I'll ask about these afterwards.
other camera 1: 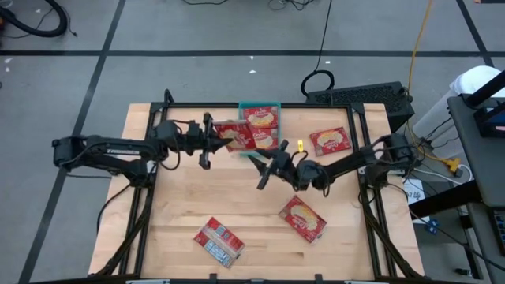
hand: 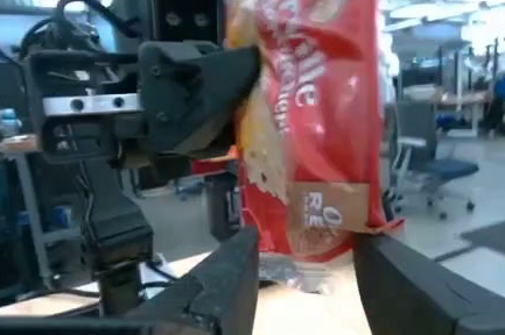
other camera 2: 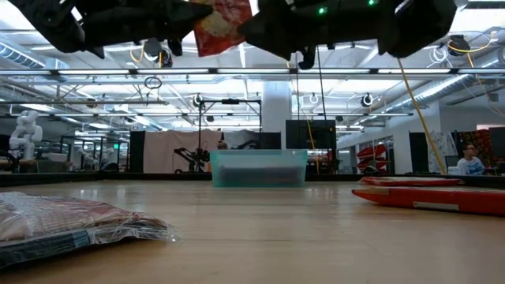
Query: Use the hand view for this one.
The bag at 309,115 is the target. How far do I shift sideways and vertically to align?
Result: right by 0.1 cm; up by 3.4 cm
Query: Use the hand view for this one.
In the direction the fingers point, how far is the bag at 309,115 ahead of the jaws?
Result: approx. 1.0 cm
